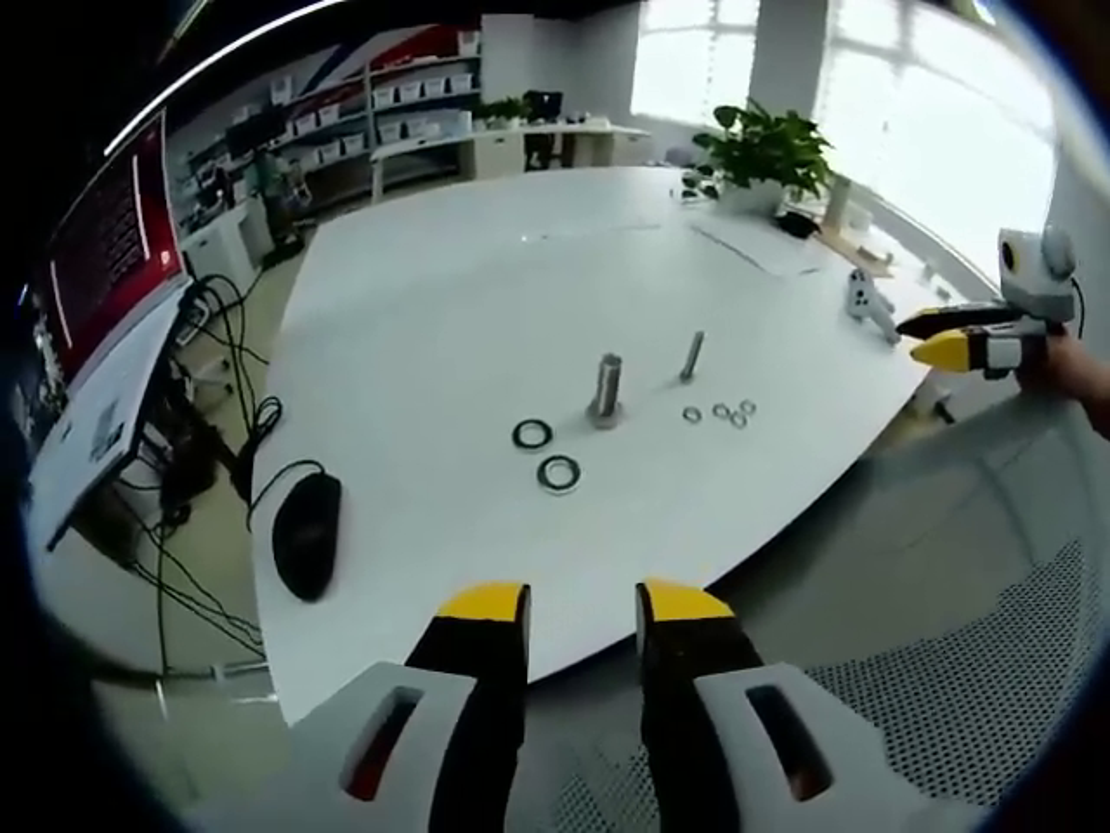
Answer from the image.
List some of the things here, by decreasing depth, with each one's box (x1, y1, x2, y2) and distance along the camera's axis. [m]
green potted plant: [683, 101, 831, 213], 0.687 m
black computer mouse: [272, 472, 342, 602], 0.223 m

